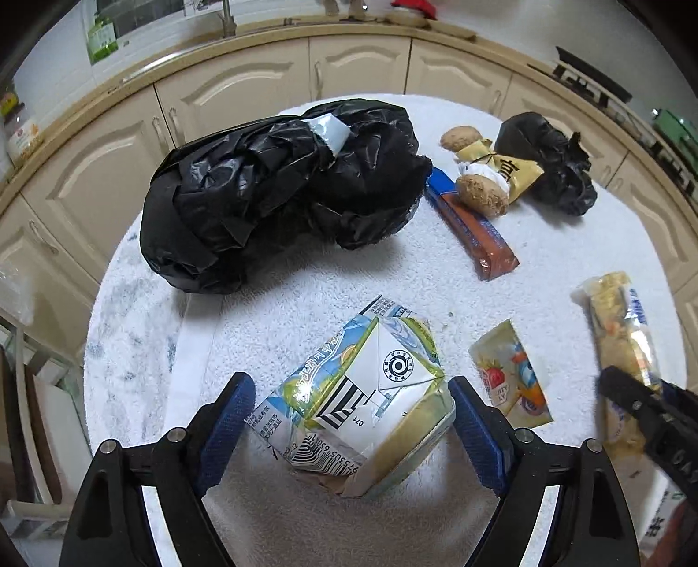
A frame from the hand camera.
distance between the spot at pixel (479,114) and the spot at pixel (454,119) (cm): 6
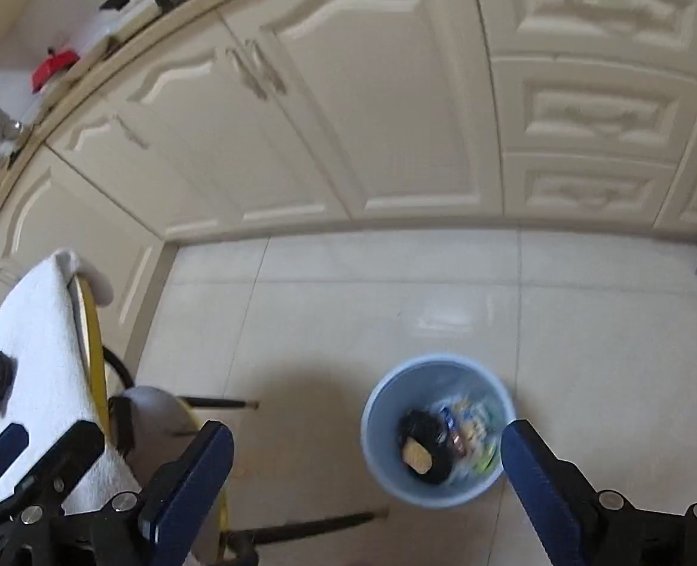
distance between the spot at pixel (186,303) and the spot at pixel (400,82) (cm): 103
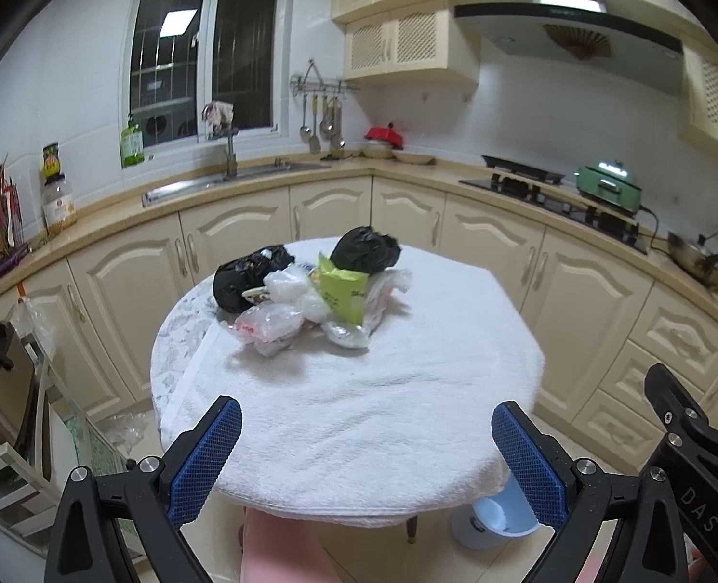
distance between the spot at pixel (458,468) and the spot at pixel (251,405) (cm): 21
